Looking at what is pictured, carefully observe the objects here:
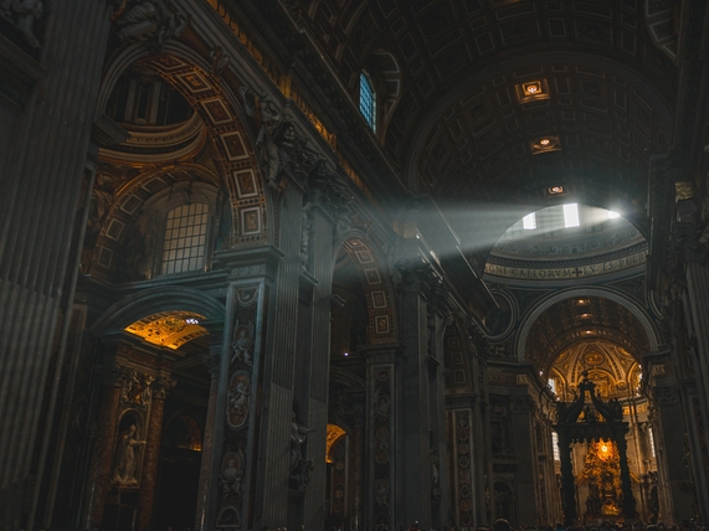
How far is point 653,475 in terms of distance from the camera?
4351 cm

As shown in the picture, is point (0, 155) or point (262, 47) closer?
point (0, 155)

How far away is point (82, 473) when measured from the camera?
46.1 feet

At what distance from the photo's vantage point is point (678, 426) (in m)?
34.0

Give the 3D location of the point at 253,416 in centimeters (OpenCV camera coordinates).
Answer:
(-163, 247, 1074)

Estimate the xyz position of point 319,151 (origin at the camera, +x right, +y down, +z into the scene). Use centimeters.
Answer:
(-73, -243, 1398)

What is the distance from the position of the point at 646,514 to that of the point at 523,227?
74.0 ft

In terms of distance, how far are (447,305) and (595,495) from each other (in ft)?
95.3

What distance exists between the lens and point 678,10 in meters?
14.9

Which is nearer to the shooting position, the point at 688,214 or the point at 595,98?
the point at 688,214

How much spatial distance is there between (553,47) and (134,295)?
14.1 m

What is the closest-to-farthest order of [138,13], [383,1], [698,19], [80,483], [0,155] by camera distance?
[0,155]
[138,13]
[698,19]
[80,483]
[383,1]

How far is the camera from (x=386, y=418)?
57.8ft

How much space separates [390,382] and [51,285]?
12.2 metres

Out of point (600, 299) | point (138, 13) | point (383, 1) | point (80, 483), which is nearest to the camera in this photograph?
point (138, 13)

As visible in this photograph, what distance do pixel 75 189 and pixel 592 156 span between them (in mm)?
21131

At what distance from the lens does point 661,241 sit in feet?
65.0

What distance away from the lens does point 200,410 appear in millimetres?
19839

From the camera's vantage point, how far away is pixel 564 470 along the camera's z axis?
35.2 metres

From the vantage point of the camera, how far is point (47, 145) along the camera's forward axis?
6.83 metres

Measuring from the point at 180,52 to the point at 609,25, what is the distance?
1274cm

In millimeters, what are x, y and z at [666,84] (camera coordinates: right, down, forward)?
(8321, -4824, 16858)

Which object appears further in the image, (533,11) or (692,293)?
(533,11)
